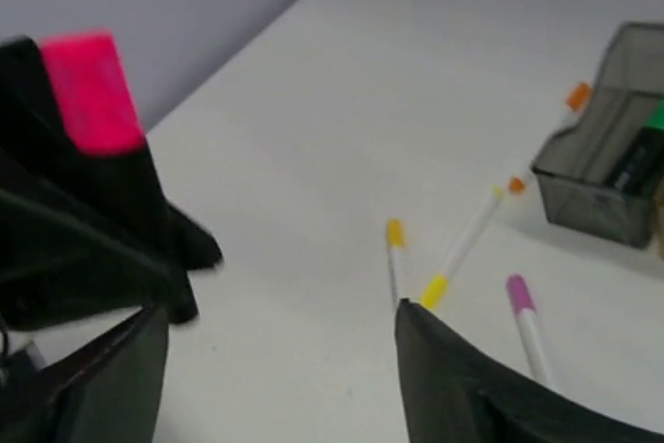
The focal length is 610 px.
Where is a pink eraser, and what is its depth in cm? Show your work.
Pixel: (84, 64)
Endpoints: (74, 35), (111, 153)
Size in pixels = sqrt((111 - 74)^2 + (153 - 35)^2) = 124 px
True size ≈ 3.6 cm
Depth = focal length * true size / size in pixels = 610 * 3.6 / 124 = 17.7 cm
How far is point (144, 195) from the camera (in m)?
0.203
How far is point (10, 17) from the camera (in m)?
0.641
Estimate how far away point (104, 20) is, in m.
0.699
